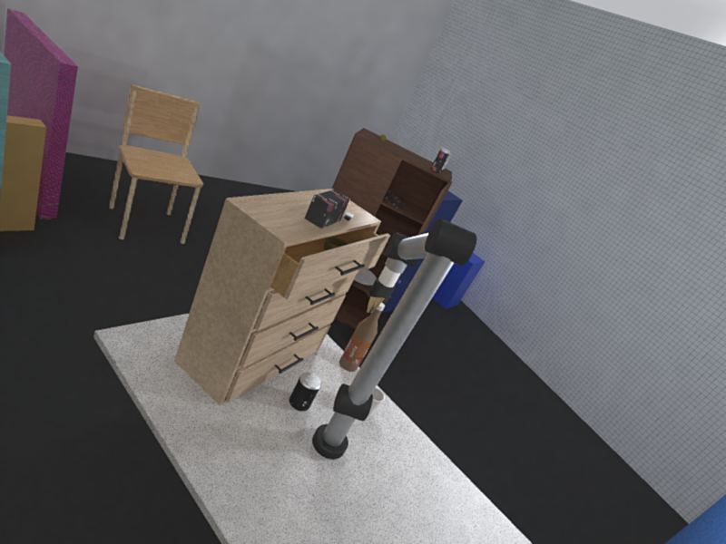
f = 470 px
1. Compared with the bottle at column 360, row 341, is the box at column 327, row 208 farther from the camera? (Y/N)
N
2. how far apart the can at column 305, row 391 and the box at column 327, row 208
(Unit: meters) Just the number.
0.58
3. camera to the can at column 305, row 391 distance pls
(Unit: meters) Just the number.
1.47
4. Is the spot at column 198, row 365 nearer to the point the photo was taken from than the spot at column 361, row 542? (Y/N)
N
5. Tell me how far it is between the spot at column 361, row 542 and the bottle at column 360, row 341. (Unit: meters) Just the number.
0.67
